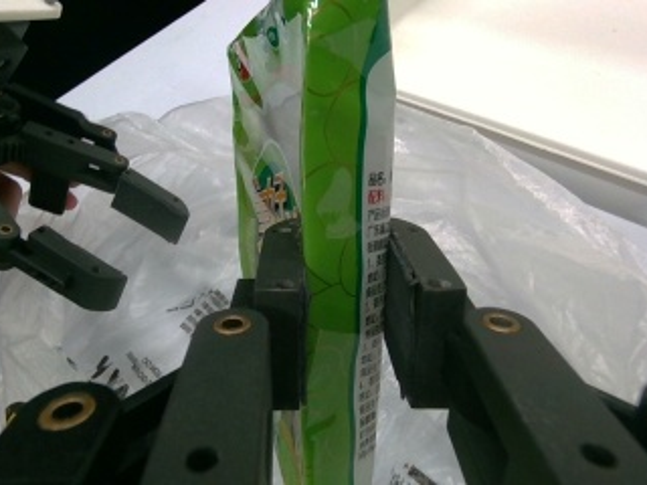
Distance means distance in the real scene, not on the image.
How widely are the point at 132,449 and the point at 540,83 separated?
0.320 meters

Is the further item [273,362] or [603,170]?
[603,170]

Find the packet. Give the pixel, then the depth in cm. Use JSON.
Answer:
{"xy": [334, 203], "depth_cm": 8.2}

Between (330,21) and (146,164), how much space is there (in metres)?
0.226

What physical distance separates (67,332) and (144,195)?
106 mm

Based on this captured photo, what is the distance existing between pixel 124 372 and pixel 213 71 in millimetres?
296

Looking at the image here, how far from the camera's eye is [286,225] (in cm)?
10.9

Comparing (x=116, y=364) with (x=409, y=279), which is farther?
(x=116, y=364)

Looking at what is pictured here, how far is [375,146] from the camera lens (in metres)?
0.081

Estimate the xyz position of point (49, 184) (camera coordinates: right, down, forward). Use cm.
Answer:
(-14.2, -3.0, 22.4)

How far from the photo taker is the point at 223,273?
264 mm

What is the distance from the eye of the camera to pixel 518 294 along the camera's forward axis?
21.1 centimetres

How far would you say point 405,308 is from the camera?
0.082m

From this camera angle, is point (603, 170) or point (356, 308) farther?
point (603, 170)

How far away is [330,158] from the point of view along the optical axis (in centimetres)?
7.9

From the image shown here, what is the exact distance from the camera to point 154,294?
266mm

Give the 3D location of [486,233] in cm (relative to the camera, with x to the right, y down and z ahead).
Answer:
(8.6, -0.5, 23.4)

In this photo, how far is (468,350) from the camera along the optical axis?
7.0 cm
